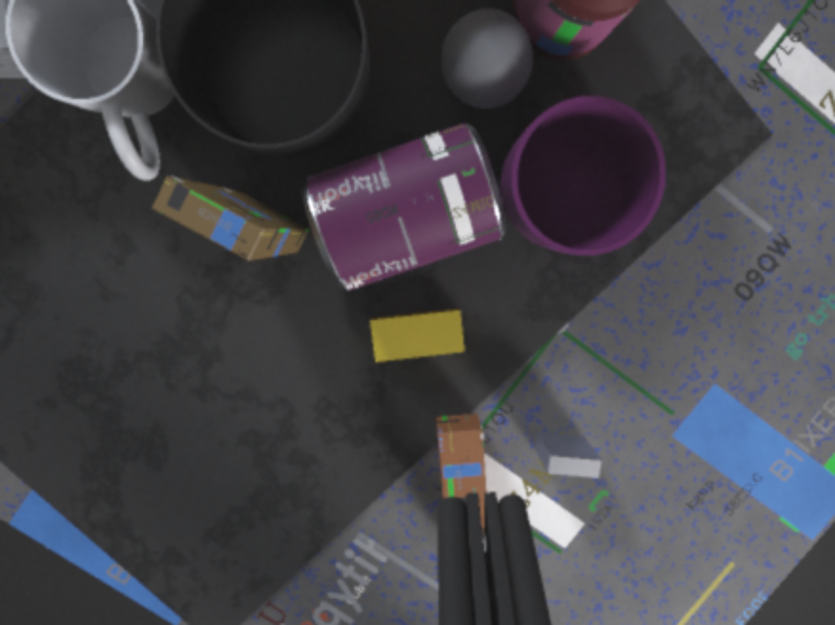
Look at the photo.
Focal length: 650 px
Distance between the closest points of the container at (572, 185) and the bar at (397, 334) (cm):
7
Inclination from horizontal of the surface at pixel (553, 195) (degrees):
0
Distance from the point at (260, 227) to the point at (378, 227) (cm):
8
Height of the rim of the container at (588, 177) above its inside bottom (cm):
6
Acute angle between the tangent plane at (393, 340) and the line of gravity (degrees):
90
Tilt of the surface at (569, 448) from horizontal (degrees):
89
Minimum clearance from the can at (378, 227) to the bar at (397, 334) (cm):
3
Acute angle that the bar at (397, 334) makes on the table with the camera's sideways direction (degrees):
7
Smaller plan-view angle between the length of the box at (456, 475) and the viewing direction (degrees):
7
